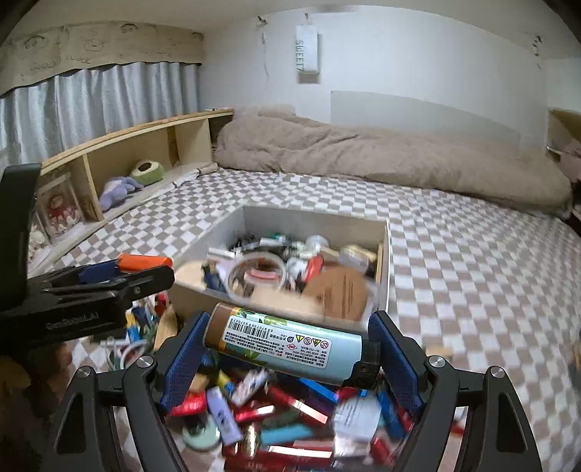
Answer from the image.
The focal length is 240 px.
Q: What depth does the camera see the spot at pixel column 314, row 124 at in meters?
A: ~1.145 m
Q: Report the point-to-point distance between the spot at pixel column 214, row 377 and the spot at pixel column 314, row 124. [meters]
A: ~1.198 m
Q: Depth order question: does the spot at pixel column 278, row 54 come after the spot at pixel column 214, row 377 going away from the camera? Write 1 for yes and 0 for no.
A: 1
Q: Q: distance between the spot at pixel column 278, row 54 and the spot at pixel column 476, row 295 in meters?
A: ~1.457 m
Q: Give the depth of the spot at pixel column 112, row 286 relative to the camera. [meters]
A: ~0.108 m
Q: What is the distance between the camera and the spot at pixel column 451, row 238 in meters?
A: ~0.565 m
